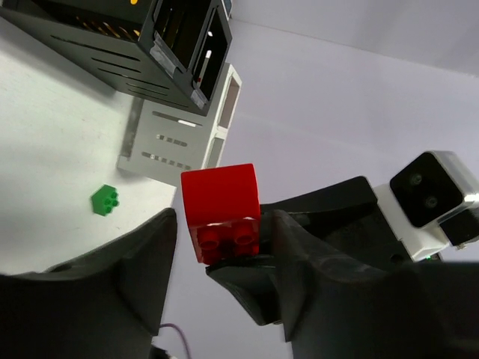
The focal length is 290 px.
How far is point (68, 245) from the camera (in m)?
0.390
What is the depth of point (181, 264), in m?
0.792
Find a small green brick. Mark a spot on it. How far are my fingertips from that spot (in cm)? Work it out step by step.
Where the fingertips would meet: at (223, 215), depth ≈ 14.9 cm
Small green brick: at (105, 197), depth ≈ 41.1 cm
Ahead = object depth − fingertip depth = 41.1 − 14.9 = 26.2 cm
Right of the fingertips ≈ -17.5 cm
Down from the fingertips ≈ 0.5 cm
Total distance = √(ahead² + right² + down²) = √(26.2² + (-17.5)² + 0.5²) = 31.5 cm
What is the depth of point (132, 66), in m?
0.243
